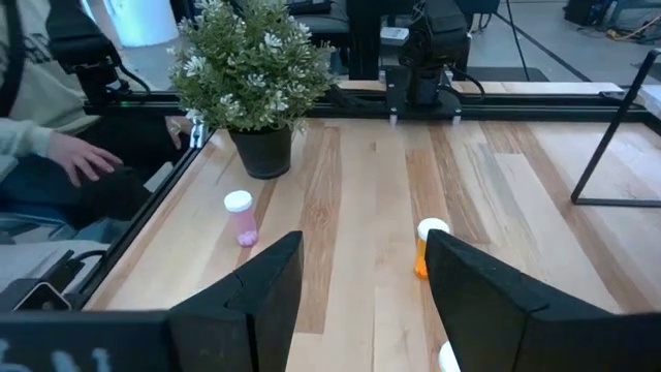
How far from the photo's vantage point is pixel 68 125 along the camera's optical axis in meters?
0.647

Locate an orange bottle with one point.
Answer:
(421, 265)

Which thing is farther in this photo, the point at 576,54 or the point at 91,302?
the point at 576,54

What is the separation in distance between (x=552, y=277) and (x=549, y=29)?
4.427m

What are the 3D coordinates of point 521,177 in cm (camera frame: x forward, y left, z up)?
(45.2, -25.0, 1.5)

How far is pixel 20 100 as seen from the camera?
0.588 m

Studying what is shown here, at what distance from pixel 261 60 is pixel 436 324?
30.8 cm

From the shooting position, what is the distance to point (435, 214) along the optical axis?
0.400 m

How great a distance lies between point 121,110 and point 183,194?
323 millimetres

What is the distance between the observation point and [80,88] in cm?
64.9

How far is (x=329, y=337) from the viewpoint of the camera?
0.286m

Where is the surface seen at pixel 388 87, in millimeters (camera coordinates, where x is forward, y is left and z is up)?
(638, -100, 192)

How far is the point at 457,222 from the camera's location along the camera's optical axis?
1.272 feet

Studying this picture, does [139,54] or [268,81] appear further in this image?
[139,54]

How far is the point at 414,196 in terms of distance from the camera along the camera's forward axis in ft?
1.400

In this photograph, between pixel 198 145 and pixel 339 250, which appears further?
pixel 198 145

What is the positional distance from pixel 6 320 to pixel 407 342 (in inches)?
11.30

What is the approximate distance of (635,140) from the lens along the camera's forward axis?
515 mm
